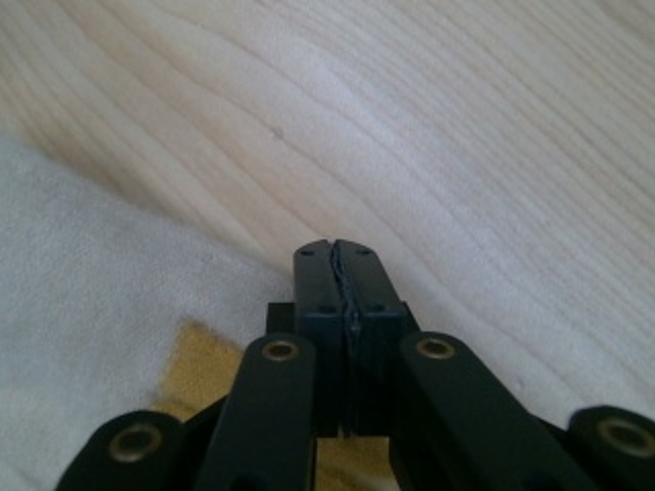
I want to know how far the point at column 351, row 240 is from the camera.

0.121 m

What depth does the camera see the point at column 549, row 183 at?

0.124 m

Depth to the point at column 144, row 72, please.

0.133 m

